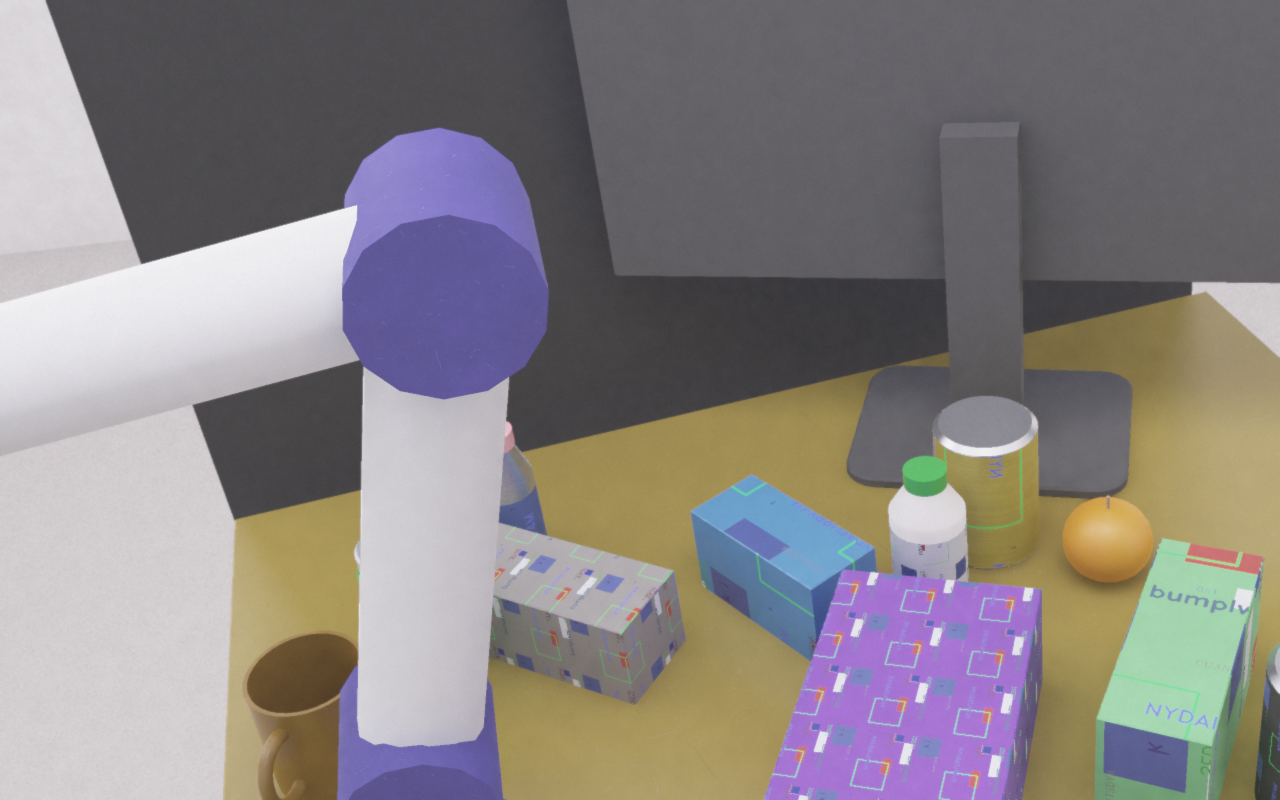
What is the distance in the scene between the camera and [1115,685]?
901 mm

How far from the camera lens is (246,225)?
1.253 m

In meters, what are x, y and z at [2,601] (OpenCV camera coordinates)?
(-1.169, 0.369, 2.839)

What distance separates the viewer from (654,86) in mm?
1188

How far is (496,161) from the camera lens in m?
0.739

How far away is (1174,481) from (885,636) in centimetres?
34.7

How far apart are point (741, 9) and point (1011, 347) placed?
332 millimetres

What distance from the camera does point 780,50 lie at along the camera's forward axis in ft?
3.751

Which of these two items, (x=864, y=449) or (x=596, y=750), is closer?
(x=596, y=750)

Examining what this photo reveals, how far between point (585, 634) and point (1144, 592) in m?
0.367

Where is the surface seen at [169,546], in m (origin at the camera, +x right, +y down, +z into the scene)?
(-0.883, 0.275, 2.907)

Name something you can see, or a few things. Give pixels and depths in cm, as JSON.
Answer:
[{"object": "can", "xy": [992, 476], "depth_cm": 109.1}, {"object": "bottle", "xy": [928, 524], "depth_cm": 106.7}]

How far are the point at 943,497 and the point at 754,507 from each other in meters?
0.139

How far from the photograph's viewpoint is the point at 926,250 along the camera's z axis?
1.202 m

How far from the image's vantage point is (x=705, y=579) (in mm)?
1165

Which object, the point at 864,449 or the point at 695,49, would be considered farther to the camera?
the point at 864,449

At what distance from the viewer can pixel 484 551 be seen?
2.591 feet

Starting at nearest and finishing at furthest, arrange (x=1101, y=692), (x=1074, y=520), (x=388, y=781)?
1. (x=388, y=781)
2. (x=1101, y=692)
3. (x=1074, y=520)
